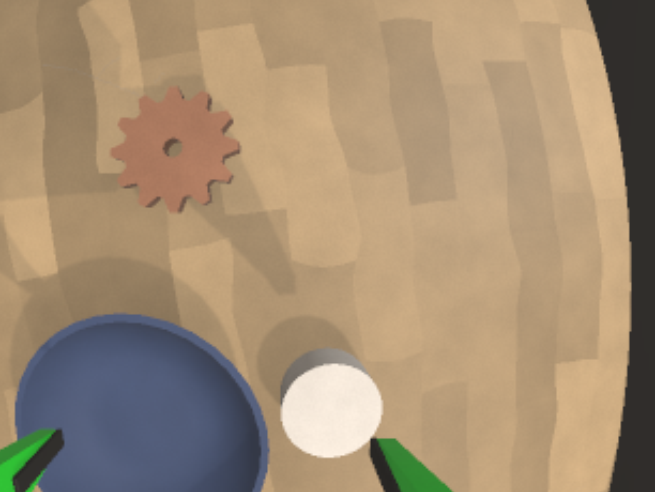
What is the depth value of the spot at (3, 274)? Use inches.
roughly 6.4 inches

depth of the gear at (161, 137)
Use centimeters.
roughly 16.1 centimeters

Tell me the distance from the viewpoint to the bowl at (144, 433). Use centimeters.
roughly 16.9 centimeters

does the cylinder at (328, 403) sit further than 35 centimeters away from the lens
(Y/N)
N

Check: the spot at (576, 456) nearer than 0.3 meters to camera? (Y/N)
Y

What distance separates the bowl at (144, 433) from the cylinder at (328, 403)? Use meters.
roughly 0.081 meters

